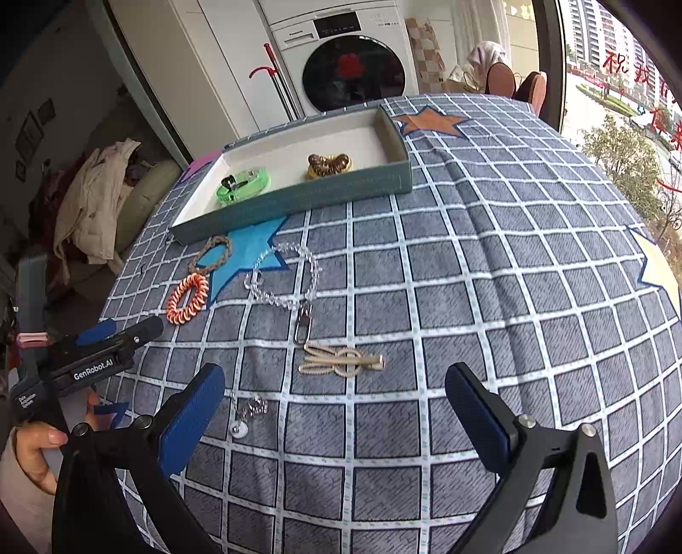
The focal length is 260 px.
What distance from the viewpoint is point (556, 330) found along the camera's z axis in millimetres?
127

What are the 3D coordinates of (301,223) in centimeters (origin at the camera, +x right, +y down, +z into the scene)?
(-3.2, -6.7, 25.4)

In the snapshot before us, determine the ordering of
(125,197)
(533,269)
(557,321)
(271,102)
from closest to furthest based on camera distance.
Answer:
(557,321), (533,269), (125,197), (271,102)

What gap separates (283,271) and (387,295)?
0.093 metres

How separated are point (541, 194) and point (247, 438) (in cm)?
33.9

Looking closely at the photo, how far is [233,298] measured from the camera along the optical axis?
22.0 centimetres

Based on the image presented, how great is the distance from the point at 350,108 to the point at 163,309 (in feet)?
1.623

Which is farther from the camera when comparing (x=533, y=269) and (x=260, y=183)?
(x=260, y=183)

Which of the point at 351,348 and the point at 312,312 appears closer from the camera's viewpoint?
the point at 351,348

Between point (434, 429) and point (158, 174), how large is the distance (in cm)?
131.5

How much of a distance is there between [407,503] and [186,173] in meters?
0.676

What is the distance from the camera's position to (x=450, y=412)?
5.00 inches

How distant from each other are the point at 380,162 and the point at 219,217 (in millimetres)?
196

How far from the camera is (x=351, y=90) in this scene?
993 millimetres

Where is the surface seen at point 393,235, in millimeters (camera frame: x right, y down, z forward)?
(50, -47, 211)

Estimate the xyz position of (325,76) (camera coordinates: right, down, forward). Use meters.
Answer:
(-0.037, -1.021, 0.933)

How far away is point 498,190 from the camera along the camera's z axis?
0.209 m

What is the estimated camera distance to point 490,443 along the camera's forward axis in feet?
0.206

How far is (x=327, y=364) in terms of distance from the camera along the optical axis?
0.542ft

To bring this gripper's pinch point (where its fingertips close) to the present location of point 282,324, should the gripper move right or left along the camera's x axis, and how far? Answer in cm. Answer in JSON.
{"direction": "left", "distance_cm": 3.9}

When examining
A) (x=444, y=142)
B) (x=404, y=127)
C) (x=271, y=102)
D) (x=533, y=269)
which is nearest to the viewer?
(x=533, y=269)

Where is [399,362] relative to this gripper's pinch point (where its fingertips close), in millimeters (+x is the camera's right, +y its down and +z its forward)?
(39, 7, 24)

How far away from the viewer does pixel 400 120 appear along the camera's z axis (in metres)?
0.348

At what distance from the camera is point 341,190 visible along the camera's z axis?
239 millimetres

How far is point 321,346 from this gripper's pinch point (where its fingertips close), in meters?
0.045

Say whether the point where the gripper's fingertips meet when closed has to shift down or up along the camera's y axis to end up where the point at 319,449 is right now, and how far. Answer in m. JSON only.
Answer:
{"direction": "down", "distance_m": 0.057}

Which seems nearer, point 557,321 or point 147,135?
point 557,321
